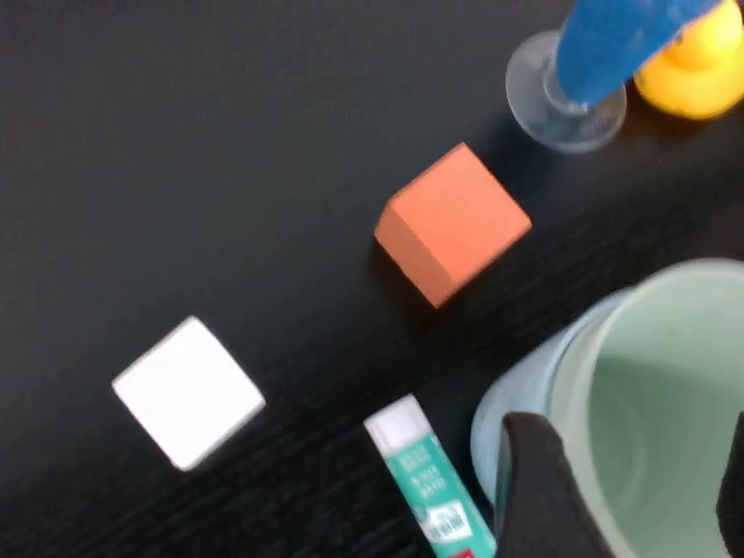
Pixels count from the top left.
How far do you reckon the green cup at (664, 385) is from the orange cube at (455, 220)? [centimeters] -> 9.1 cm or so.
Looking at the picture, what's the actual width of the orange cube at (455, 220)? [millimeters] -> It measures about 53 mm.
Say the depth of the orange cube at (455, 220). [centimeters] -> It's about 26.3 cm away.
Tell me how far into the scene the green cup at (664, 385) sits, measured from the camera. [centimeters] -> Around 23.2 cm.
